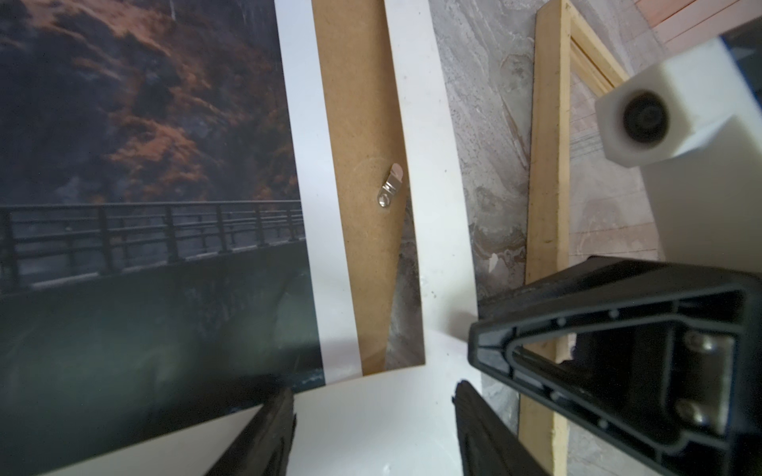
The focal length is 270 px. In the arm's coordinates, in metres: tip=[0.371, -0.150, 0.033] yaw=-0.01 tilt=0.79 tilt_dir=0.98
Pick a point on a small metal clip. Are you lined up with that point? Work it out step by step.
Small metal clip: pixel (390, 187)
Going straight down, the gripper lands at: (347, 384)
Gap right in the picture ≈ 0.022 m
Gap up in the picture ≈ 0.083 m
Picture right, in the arm's axes = (cos(yaw), sin(yaw)) = (cos(-0.01), sin(-0.01)) = (1.000, -0.010)
Picture up, in the arm's axes = (-sin(yaw), cos(yaw)) = (0.010, 1.000)
Move = gap right × picture right + gap up × picture up = 0.022 × (1.000, -0.010) + 0.083 × (0.010, 1.000) = (0.023, 0.083) m
New position = tip + move = (0.371, -0.150) + (0.023, 0.083) = (0.394, -0.067) m
Distance to move = √(0.023² + 0.083²) = 0.086 m
Lined up (within 0.02 m)? 0.086 ≥ 0.02, so no
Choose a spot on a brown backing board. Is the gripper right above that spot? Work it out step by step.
Brown backing board: pixel (350, 22)
Going straight down, the gripper lands at: (347, 384)
Gap right in the picture ≈ -0.002 m
Gap up in the picture ≈ 0.158 m
Picture right, in the arm's axes = (cos(yaw), sin(yaw)) = (cos(-0.01), sin(-0.01)) = (1.000, -0.010)
Picture up, in the arm's axes = (-sin(yaw), cos(yaw)) = (0.010, 1.000)
Move = gap right × picture right + gap up × picture up = -0.002 × (1.000, -0.010) + 0.158 × (0.010, 1.000) = (0.000, 0.158) m
New position = tip + move = (0.371, -0.150) + (0.000, 0.158) = (0.371, 0.008) m
Distance to move = √(0.000² + 0.158²) = 0.158 m
Lined up (within 0.02 m)? 0.158 ≥ 0.02, so no
